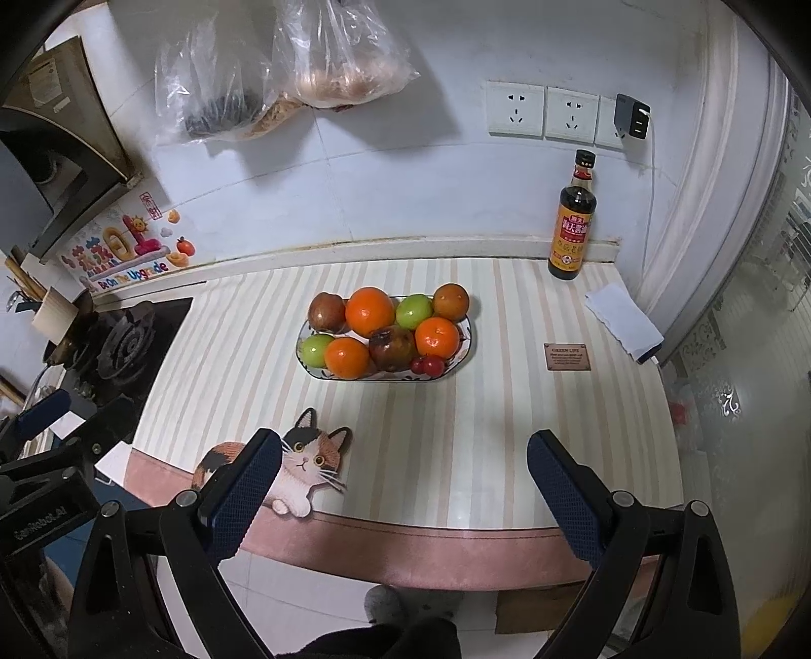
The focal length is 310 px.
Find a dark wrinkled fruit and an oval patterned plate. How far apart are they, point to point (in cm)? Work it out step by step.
Dark wrinkled fruit: pixel (391, 348), depth ≈ 41.0 cm
Oval patterned plate: pixel (464, 351), depth ≈ 43.7 cm
Gap in the image plane ≈ 10.2 cm
Depth gap = 43.7 - 41.0 = 2.7 cm
Total distance = √(gap in the image plane² + depth gap²) = √(10.2² + 2.7²) = 10.6 cm
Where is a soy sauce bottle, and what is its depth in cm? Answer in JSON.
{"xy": [573, 217], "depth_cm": 41.5}
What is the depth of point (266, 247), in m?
0.620
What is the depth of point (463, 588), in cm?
28.2
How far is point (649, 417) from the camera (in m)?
0.352
